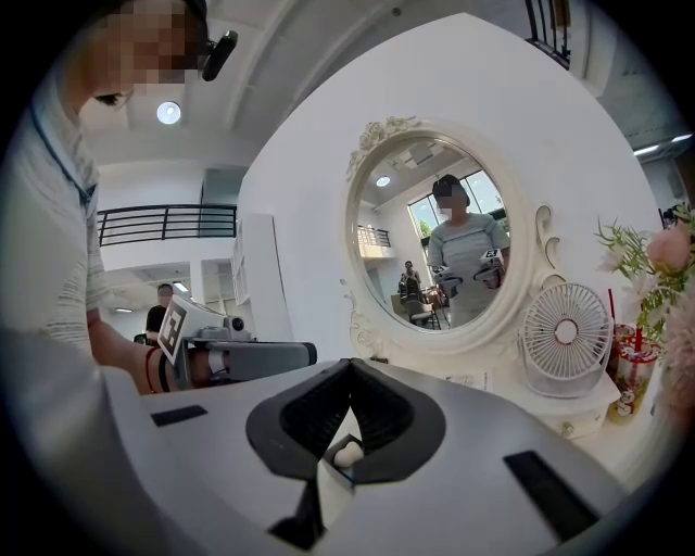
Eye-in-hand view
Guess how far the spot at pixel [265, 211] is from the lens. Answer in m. 1.419 metres
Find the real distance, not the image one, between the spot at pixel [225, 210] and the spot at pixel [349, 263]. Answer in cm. 415.4 centimetres
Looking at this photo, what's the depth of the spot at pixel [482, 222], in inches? 12.4 inches
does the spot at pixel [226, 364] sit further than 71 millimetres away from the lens yep
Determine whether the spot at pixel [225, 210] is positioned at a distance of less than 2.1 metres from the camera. nope
